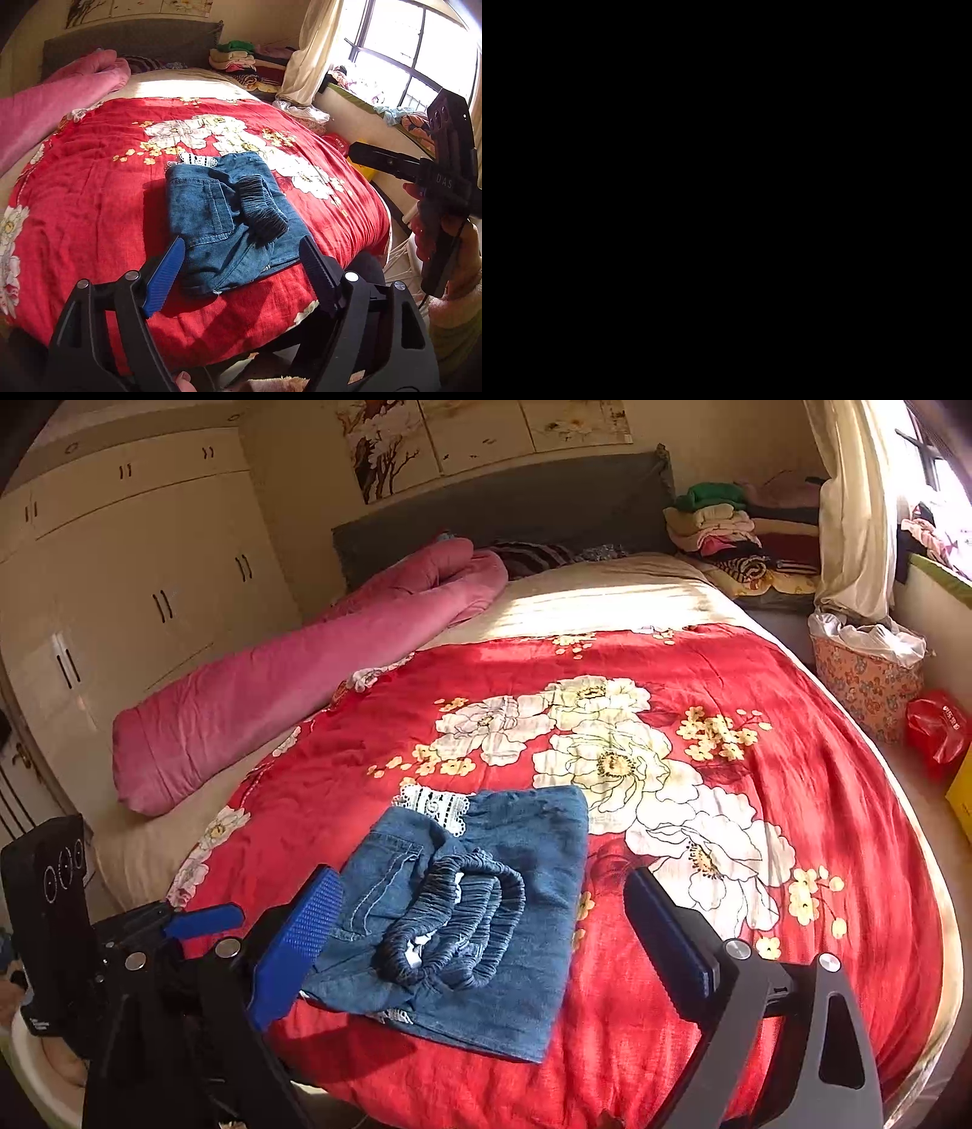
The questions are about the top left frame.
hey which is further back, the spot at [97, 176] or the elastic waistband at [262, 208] The spot at [97, 176] is deeper.
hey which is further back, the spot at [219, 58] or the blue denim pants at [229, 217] The spot at [219, 58] is deeper.
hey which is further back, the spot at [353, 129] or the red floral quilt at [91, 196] The spot at [353, 129] is deeper.
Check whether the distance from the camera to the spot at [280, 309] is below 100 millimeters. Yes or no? No.
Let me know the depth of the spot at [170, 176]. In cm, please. It's 24.5 centimeters away.
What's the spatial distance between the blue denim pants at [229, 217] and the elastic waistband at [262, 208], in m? That's roughly 0.041 meters.
